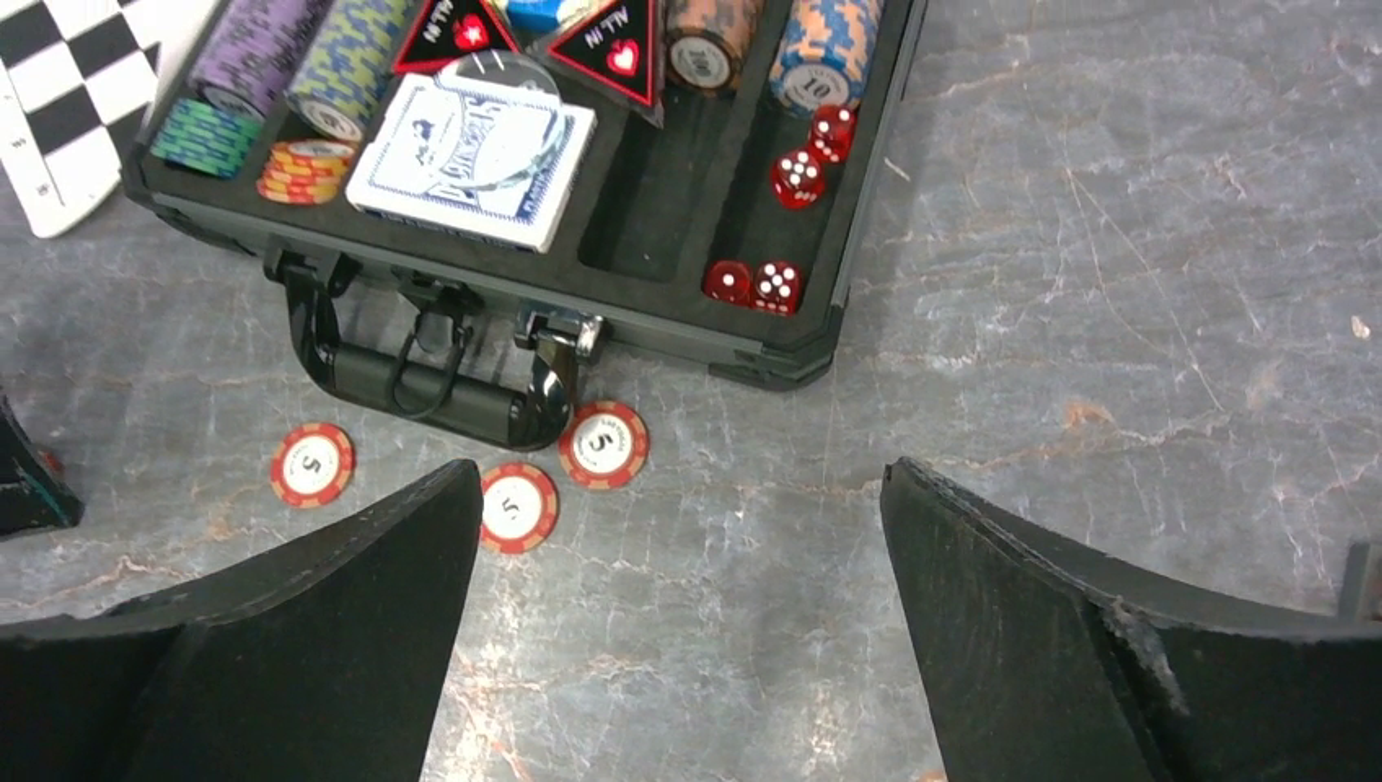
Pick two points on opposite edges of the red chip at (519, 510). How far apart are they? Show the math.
Physical size ≈ 3.9 cm
Edges: (519, 553), (521, 463)
Size in pixels = √((521 - 519)² + (553 - 463)²) = 90 px
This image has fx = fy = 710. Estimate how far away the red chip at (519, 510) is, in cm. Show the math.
Distance from the camera = focal length · physical size / size in pixels = 710 · 3.9 / 90 = 30.8 cm
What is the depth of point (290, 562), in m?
0.090
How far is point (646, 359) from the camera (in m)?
0.324
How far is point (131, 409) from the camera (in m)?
0.342
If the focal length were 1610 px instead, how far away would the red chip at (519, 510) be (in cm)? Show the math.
Distance from the camera = focal length · physical size / size in pixels = 1610 · 3.9 / 90 = 69.8 cm
